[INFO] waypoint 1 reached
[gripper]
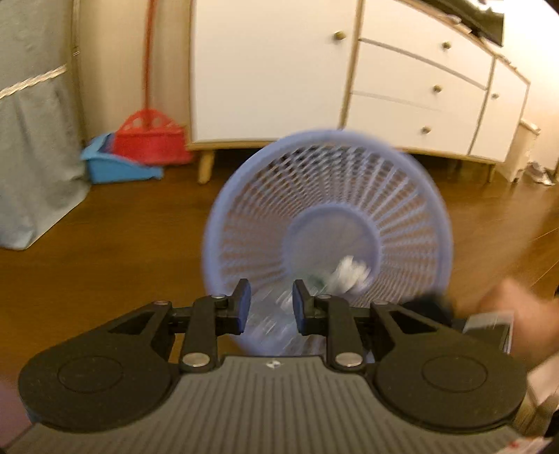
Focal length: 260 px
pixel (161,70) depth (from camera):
0.677 m
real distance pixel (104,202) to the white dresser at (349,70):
0.731 m
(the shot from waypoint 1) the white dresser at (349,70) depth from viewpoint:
0.550 m
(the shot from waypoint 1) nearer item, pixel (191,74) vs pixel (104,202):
pixel (191,74)
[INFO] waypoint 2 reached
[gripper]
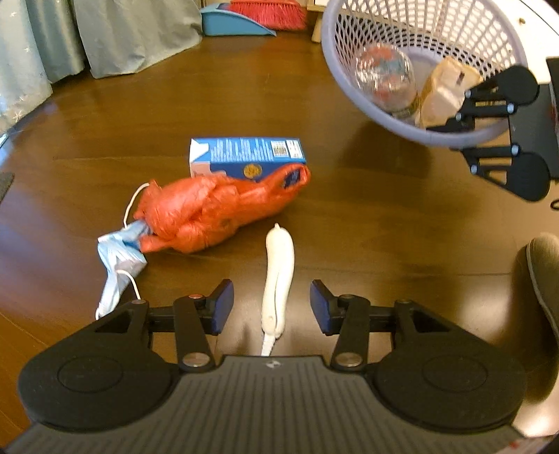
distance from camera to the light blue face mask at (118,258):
0.222 m
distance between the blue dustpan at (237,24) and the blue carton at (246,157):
0.686 m
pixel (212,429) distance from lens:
0.038 m
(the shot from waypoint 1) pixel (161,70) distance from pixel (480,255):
1.115 m
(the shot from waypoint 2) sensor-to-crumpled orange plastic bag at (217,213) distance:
0.236 m
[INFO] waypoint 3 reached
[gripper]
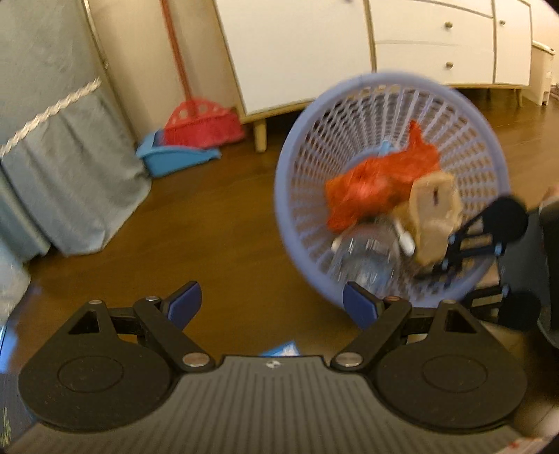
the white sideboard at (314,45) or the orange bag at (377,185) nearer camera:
the orange bag
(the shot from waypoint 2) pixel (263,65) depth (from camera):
0.528 m
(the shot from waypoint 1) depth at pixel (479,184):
0.945 m
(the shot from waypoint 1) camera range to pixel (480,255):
0.556 m
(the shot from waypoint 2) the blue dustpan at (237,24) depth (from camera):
0.647 m
